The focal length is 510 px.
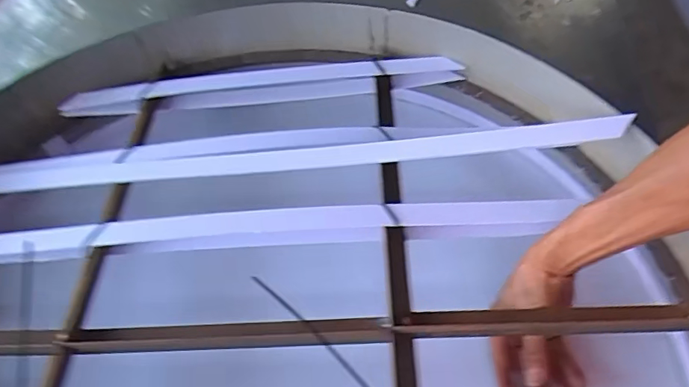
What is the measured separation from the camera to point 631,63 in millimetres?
1962

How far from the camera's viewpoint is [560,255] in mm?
484

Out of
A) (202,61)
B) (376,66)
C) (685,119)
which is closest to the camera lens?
(376,66)

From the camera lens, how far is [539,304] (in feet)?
1.603

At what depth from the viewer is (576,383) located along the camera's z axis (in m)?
0.487

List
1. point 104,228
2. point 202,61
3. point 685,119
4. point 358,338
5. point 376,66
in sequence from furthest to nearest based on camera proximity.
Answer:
point 685,119 → point 202,61 → point 376,66 → point 104,228 → point 358,338

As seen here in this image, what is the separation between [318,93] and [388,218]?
0.813 ft

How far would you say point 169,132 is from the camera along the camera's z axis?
72.1 centimetres

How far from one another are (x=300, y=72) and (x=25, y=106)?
0.382 metres

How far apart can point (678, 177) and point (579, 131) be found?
0.132 m

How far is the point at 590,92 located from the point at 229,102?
451 mm

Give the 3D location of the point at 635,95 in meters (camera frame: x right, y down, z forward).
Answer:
(1.107, -0.374, 1.932)

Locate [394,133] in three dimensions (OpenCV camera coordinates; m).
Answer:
(0.060, -0.072, 0.610)

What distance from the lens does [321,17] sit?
0.702 meters

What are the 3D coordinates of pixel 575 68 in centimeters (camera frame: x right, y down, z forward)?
(92.4, -50.2, 203.6)

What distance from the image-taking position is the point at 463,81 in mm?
680

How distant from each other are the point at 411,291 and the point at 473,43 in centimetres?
31.8

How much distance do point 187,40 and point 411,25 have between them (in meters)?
0.317

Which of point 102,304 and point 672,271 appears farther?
point 102,304

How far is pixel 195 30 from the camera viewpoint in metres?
0.716

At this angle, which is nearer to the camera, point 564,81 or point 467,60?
point 564,81

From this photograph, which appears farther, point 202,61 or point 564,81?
point 202,61

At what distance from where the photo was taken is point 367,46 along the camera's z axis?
73.3 centimetres
